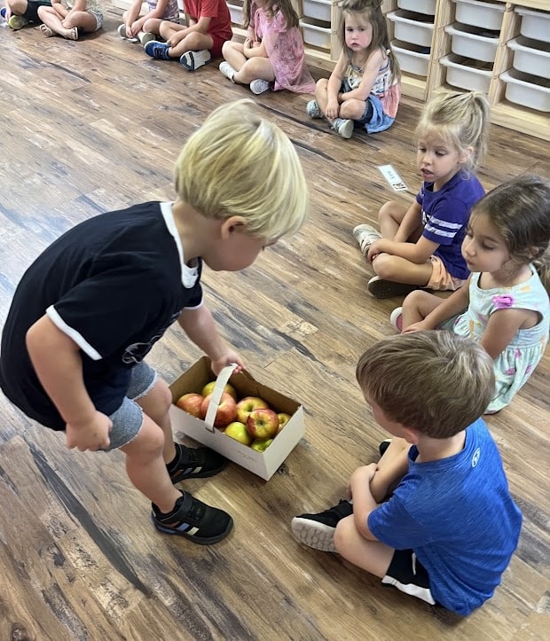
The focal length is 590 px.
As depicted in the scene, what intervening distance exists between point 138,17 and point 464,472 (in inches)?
157

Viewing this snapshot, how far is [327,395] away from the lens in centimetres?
165

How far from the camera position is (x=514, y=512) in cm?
116

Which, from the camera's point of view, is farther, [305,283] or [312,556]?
[305,283]

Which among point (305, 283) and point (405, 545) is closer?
point (405, 545)

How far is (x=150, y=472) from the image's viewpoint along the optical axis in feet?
3.93

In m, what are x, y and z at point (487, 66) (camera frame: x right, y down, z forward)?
(1.04, -1.25, 2.88)

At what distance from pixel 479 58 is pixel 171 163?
1.48 m

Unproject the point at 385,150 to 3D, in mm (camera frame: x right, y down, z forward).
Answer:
(496, -765, 2645)

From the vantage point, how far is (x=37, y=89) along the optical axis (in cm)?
334

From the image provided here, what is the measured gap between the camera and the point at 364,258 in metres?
2.09

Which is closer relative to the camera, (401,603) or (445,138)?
(401,603)

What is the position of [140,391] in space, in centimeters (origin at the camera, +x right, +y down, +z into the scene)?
(-28, 15, 121)

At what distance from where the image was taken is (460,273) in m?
1.89

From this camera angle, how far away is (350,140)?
8.98 feet

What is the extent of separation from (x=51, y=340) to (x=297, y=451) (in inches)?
33.2

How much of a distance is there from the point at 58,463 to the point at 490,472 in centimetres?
105

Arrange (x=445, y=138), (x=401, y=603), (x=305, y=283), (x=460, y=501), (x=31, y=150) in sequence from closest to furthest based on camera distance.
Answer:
(x=460, y=501) → (x=401, y=603) → (x=445, y=138) → (x=305, y=283) → (x=31, y=150)

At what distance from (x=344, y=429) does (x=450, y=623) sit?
518 millimetres

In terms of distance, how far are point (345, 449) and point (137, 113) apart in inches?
88.9

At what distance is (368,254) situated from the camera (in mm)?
2021

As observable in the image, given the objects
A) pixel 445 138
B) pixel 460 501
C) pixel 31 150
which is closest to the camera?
pixel 460 501

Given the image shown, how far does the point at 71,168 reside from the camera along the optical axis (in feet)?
8.71
